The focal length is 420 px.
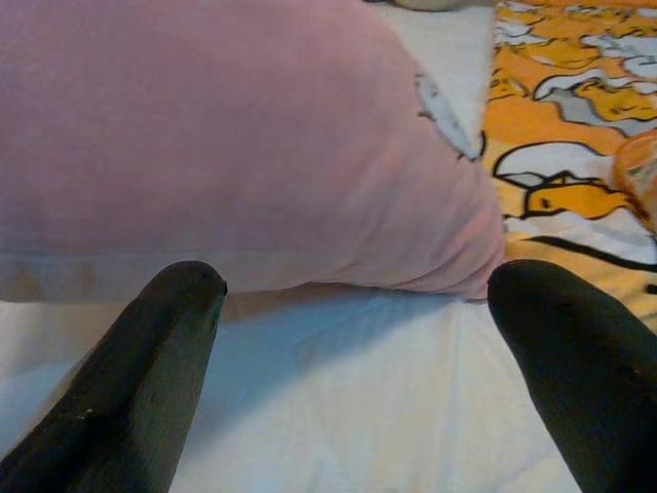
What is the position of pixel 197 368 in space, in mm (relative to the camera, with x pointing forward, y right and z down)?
(86, -27, 26)

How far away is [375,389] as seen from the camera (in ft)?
0.762

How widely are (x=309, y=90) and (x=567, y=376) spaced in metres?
0.137

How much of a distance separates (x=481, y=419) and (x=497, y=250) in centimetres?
10.8

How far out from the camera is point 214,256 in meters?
0.168

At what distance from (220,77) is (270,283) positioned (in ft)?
0.327

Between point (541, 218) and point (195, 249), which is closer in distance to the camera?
point (195, 249)

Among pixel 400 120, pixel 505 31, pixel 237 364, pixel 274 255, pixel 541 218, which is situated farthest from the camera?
pixel 505 31

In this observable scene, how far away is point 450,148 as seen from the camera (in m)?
0.240

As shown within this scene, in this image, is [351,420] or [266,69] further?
[351,420]

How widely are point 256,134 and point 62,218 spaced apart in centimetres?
7.0

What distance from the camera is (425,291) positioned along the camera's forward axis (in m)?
0.277

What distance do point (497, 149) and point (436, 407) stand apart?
11.79 inches

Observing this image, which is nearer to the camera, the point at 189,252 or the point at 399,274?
the point at 189,252

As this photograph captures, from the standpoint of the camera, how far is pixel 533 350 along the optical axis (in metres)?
0.087

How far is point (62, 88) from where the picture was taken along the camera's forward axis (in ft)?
0.387

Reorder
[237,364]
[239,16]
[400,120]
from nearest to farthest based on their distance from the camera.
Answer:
[239,16] < [400,120] < [237,364]

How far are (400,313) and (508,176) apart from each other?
201 mm

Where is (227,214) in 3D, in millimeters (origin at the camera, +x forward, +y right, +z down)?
(160, -39, -11)

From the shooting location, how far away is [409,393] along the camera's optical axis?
23.0cm

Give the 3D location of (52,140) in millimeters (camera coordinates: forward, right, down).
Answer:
(120, -79, -29)

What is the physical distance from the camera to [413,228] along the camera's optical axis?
0.227 meters

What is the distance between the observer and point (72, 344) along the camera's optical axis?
0.256 meters
